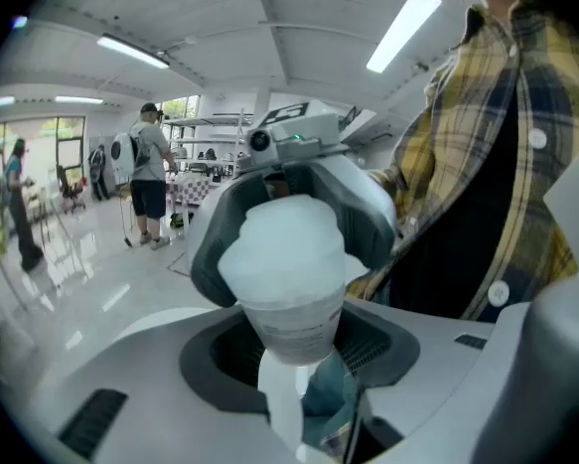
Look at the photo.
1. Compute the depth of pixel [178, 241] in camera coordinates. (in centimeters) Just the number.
177.6
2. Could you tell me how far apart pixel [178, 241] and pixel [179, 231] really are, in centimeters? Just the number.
34.1
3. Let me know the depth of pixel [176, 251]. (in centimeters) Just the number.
158.9
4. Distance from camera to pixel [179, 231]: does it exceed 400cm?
No
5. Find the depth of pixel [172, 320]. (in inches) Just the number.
13.3
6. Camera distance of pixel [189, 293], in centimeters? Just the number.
114.0
